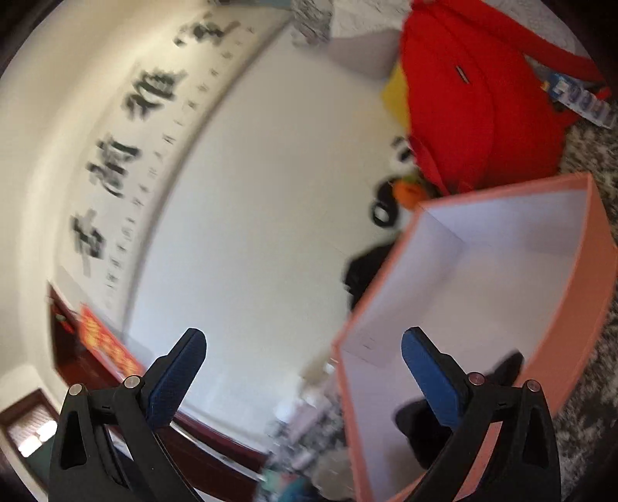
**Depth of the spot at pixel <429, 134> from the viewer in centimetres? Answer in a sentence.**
The spot at pixel <429, 134> sits about 34.0 centimeters away.

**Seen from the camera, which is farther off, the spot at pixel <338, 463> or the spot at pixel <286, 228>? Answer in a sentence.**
It would be the spot at pixel <286, 228>.

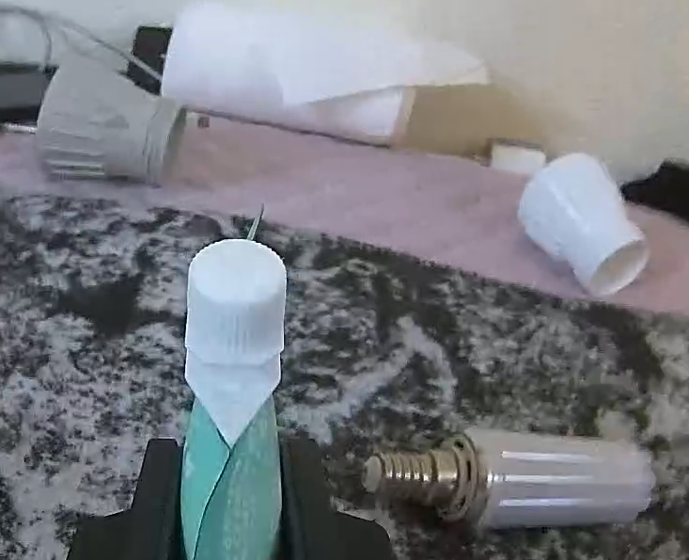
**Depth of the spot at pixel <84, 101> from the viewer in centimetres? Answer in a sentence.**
The spot at pixel <84, 101> sits about 28.1 centimeters away.

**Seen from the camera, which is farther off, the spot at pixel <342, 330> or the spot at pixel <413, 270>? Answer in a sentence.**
It would be the spot at pixel <413, 270>.

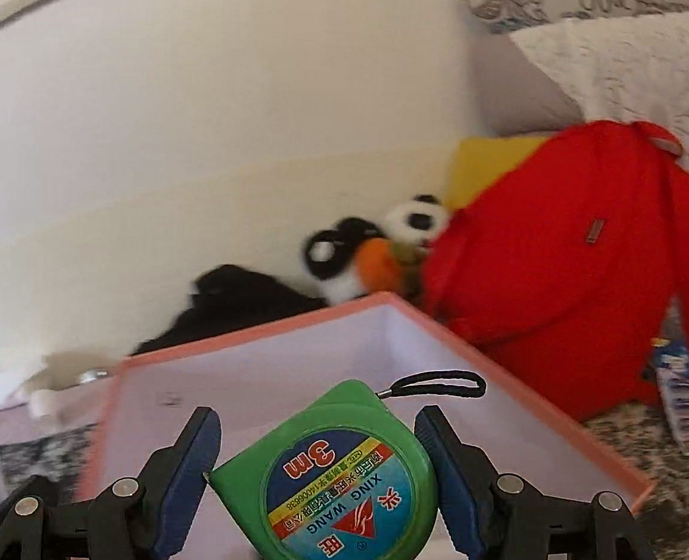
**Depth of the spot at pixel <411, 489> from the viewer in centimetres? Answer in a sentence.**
The spot at pixel <411, 489> sits about 7.7 centimeters away.

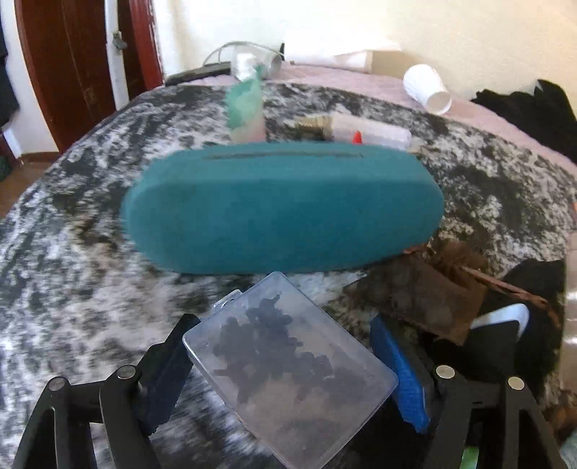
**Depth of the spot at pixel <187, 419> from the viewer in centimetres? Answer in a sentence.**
The spot at pixel <187, 419> sits about 9.4 centimeters away.

